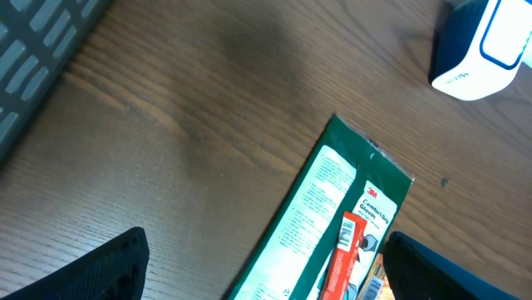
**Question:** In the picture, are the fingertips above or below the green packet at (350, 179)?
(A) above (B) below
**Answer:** (B)

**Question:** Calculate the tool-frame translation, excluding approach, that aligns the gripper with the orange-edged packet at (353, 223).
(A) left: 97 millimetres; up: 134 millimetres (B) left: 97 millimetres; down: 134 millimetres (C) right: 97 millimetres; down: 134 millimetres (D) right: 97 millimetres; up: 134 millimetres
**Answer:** (C)

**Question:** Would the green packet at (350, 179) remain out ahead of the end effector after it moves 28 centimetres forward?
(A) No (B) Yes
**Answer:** (A)

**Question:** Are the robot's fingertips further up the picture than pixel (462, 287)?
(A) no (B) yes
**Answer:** (B)

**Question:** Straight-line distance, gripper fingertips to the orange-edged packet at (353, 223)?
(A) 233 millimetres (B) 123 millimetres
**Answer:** (A)

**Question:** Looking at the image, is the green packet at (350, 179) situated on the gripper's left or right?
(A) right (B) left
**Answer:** (A)

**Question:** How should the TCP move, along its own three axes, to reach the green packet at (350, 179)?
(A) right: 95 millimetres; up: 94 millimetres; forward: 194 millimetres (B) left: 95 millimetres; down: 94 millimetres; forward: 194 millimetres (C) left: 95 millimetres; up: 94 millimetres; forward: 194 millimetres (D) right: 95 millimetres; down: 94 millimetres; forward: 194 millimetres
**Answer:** (D)

